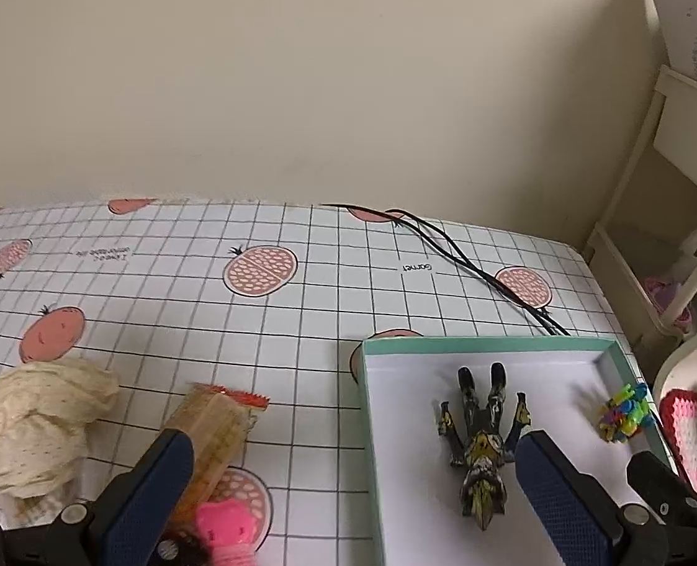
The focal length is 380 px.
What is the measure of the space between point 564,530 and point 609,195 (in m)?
0.549

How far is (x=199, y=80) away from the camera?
0.377m

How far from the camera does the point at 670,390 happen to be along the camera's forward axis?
0.876ft

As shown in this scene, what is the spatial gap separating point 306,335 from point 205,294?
0.094 m

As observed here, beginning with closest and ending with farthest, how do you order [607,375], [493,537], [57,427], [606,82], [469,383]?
[57,427], [493,537], [469,383], [607,375], [606,82]

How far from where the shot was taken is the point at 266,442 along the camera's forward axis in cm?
21.6

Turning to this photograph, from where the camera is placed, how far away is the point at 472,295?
0.338 metres

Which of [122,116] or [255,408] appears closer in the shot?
[255,408]

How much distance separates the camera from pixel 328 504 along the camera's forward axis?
0.629 feet

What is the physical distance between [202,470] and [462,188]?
1.439 ft

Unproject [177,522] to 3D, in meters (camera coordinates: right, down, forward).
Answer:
(-0.089, 0.120, 0.153)

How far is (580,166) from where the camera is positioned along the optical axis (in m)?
0.438

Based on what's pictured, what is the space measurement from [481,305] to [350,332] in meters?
0.127

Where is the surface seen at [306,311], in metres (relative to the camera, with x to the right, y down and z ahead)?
(-0.033, 0.022, 0.301)

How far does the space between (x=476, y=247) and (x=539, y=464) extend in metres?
0.331

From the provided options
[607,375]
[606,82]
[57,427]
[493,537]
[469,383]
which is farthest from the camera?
[606,82]

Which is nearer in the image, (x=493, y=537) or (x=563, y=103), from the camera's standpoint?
(x=493, y=537)

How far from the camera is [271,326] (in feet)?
0.935

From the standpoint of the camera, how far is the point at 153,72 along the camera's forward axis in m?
0.363

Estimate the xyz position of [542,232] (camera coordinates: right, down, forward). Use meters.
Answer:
(0.286, -0.081, 0.514)

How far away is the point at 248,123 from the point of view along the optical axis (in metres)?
0.419

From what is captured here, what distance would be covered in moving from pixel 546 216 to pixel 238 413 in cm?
48.7
